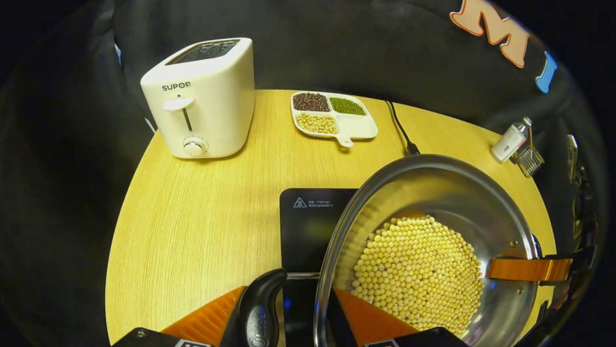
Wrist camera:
> When you look at this photo, can you tell me which of the two, the surface at [256, 170] or the steel pot at [435, 190], is positioned farther away from the camera that took it?
The surface at [256, 170]
> I'd like the distance from the camera to the wooden table at [193, 224]. Measure in cm. A rough figure will do.
22 cm
> Is the surface at [377, 203] in excess of 10 cm from the lens? (Y/N)
Y
> what depth is the surface at [177, 124] at
Measure in cm. A rough figure will do.
23 cm
